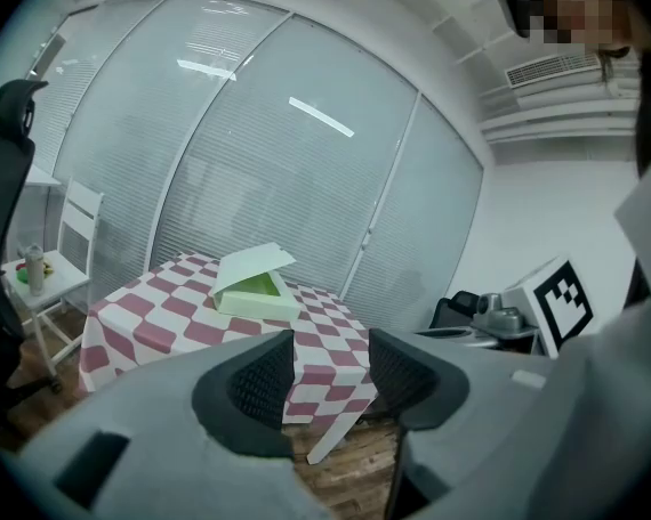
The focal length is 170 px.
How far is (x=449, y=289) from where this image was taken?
139.6 cm

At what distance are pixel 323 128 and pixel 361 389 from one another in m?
1.154

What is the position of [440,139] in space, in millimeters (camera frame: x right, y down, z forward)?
(913, -954, 1025)

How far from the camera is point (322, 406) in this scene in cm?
39.5

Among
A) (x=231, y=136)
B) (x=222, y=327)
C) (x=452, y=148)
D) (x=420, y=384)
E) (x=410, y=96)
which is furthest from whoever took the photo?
(x=452, y=148)

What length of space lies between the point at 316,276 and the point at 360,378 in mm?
633

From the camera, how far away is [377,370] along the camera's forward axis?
86 mm

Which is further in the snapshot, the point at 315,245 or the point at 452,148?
the point at 452,148

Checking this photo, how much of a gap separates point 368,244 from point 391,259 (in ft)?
0.700

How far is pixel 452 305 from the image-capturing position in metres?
1.145

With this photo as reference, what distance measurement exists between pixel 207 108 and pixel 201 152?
240 millimetres

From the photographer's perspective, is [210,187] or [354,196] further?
[354,196]

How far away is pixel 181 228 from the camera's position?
0.717 m

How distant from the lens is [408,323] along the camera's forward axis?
1.310 m

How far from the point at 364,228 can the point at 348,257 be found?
7.79 inches

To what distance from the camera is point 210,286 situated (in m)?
0.522

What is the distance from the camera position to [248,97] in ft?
2.084

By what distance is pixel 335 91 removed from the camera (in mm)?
743

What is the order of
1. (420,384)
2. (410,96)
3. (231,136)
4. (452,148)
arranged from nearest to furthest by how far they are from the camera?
1. (420,384)
2. (231,136)
3. (410,96)
4. (452,148)

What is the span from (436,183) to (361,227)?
2.460 feet

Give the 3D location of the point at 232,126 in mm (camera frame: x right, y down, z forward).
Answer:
(-473, -661, 661)

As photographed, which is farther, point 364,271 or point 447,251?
point 447,251

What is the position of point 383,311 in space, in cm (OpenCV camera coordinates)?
(41.2, 37.8, 118.2)
